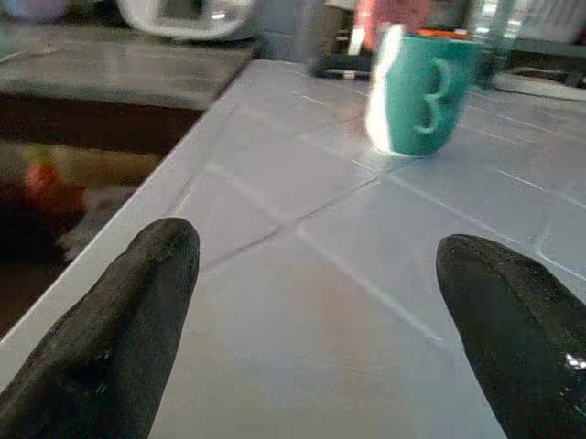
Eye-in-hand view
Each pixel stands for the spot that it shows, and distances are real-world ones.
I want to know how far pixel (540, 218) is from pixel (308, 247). 7.0 in
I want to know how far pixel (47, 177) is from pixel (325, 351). 45.1 in
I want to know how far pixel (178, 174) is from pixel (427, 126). 7.8 in
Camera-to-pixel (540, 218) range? 10.3 in
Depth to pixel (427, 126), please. 11.9 in
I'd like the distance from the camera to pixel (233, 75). 22.2 in
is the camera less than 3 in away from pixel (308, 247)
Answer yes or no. no
